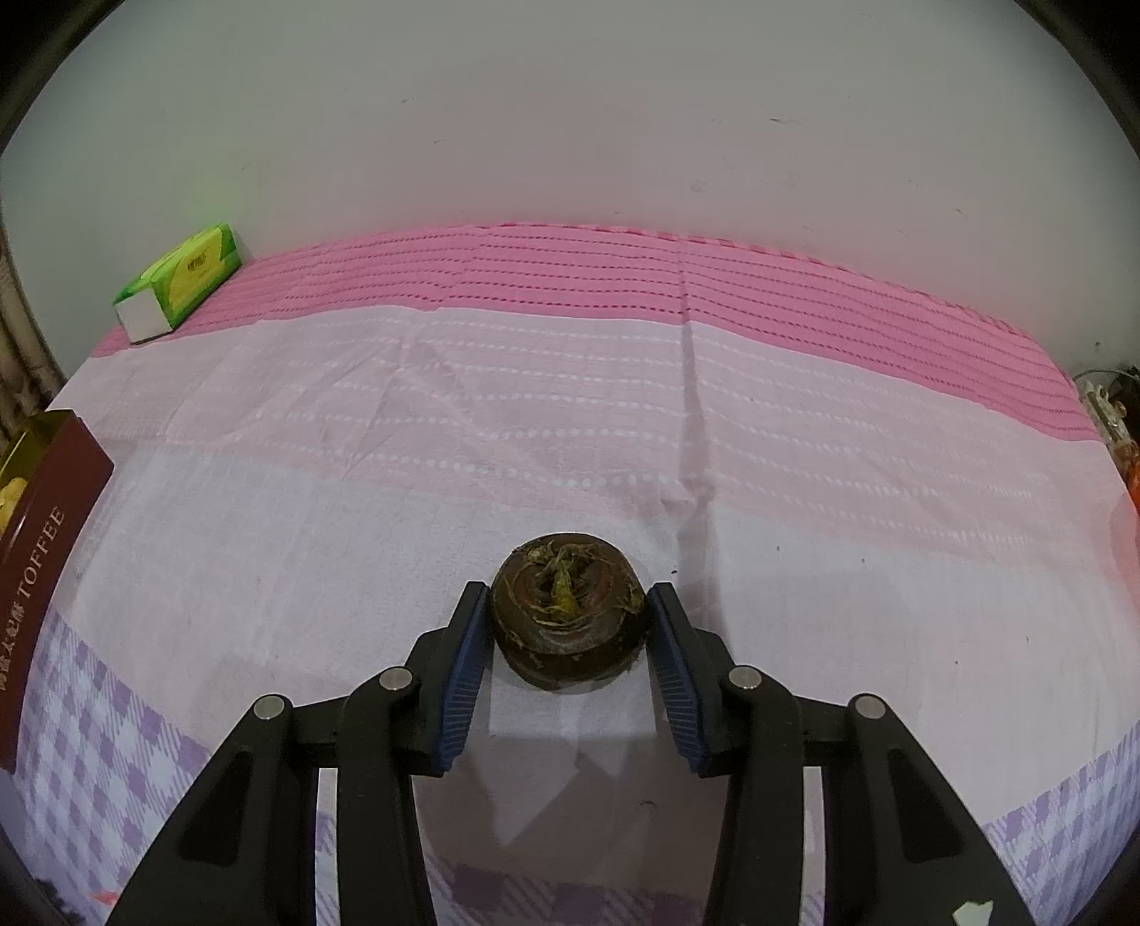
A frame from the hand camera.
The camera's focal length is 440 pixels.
<question>From this photo, how wide is the dark brown fruit, in inches? Reply in plain English.</question>
<answer>That'd be about 1.5 inches.</answer>
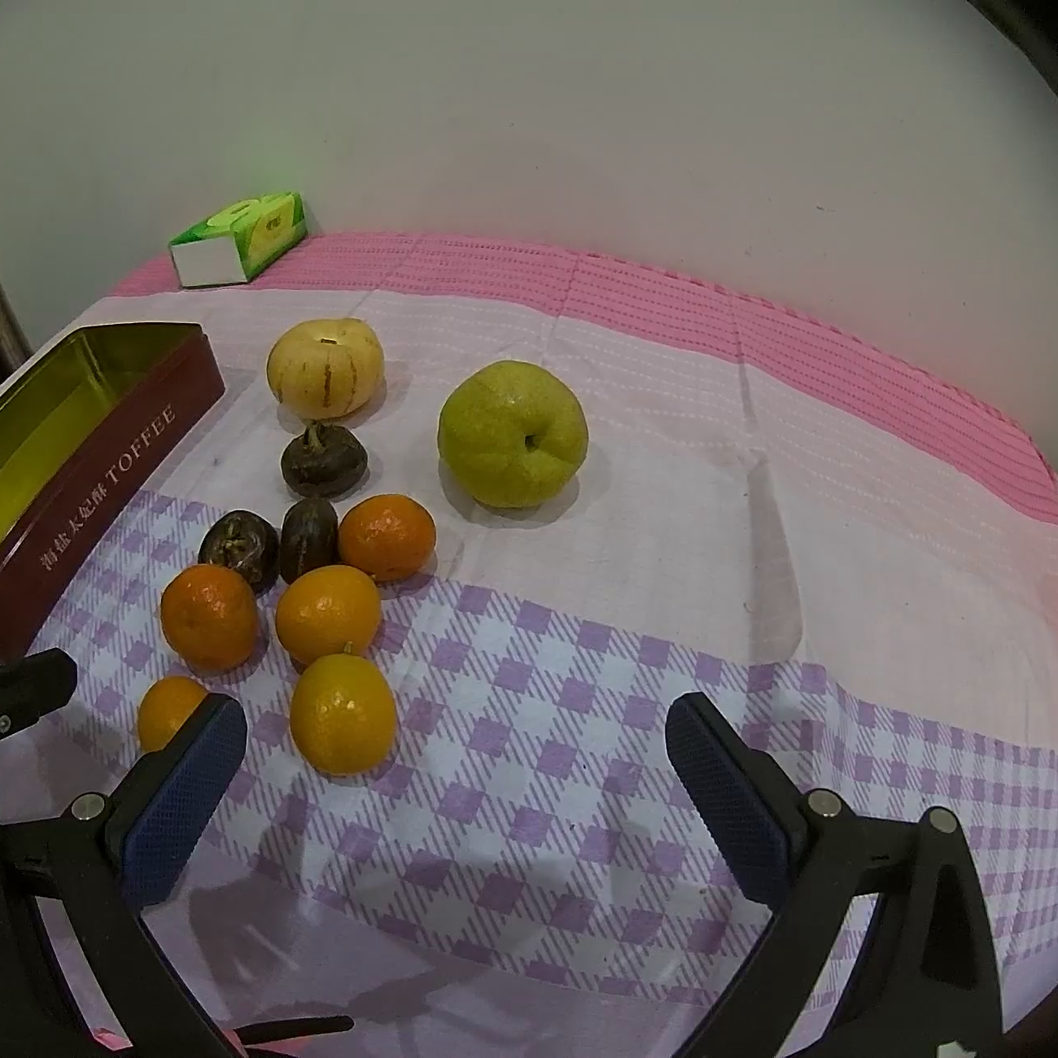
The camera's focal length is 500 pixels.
<question>From this photo, how wide is the green fruit at pixel (511, 431), in inches? Reply in plain English.</question>
<answer>That'd be about 2.3 inches.</answer>
